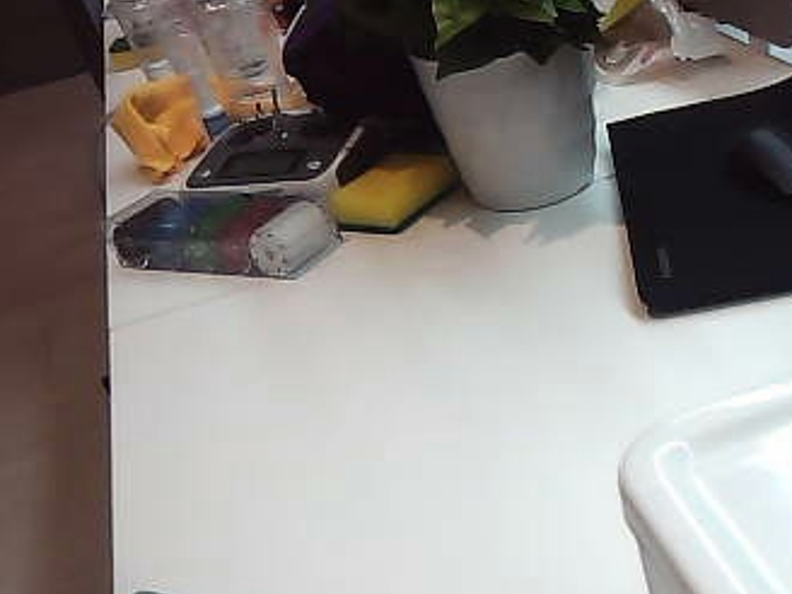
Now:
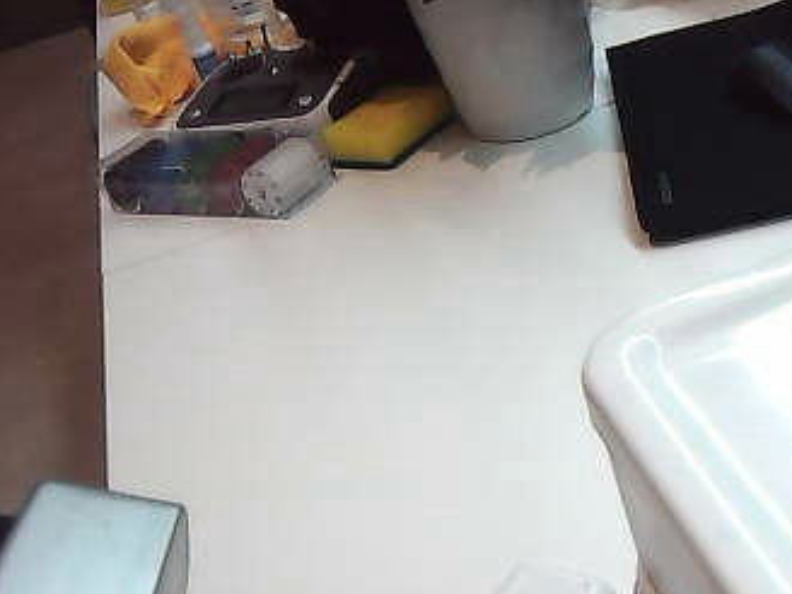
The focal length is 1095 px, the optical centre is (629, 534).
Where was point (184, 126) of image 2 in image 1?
[194, 186]
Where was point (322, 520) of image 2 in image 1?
[325, 578]
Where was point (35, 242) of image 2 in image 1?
[29, 285]
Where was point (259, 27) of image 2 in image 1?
[269, 90]
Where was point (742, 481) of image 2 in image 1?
[768, 585]
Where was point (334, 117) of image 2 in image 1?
[342, 181]
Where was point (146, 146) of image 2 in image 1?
[155, 204]
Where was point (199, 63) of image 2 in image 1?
[208, 124]
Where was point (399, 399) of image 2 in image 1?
[402, 460]
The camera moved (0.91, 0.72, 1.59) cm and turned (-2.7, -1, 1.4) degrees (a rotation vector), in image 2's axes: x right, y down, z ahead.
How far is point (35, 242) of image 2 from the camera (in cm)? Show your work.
In image 1: (29, 285)
Lens distortion: small
Without the rotation = (29, 285) rotated by (2.7, 1, -1.4) degrees = (40, 247)
Parallax in x = 40 - 35 = 5 px, too small to triangulate
Depth by eye ≈ 282.3 cm
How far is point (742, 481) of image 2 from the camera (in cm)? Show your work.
In image 1: (768, 585)
Lens distortion: small
Without the rotation = (768, 585) rotated by (2.7, 1, -1.4) degrees = (788, 530)
Parallax in y = 530 - 481 = 49 px
Pixels from centre = 530 - 534 = -4 px
Depth = (focal length · move down - pixels from centre · move ahead) / parallax = (1095 · 0.72 - (-4) · 1.59) / 49 = (788.4 - (-6.36)) / 49 = 794.76 / 49 = 16.2 cm
